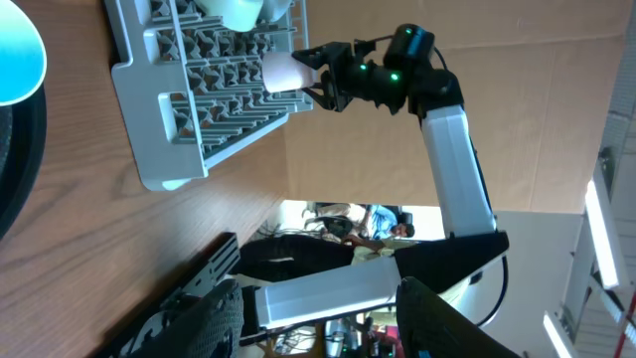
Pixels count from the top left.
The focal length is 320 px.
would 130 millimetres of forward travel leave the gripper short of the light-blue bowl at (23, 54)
yes

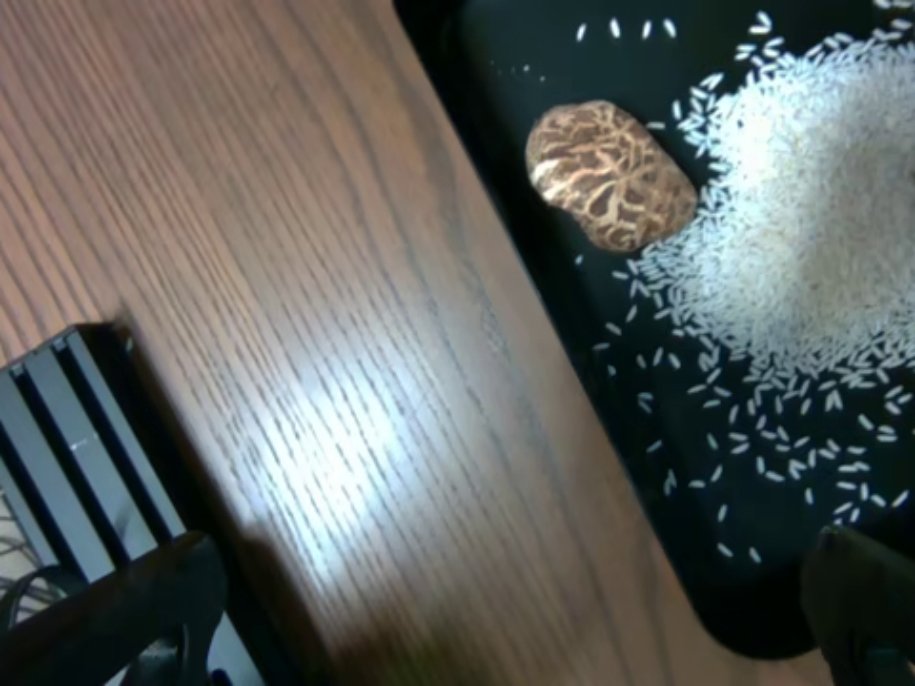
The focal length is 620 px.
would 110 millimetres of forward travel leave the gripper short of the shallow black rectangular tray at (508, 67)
yes

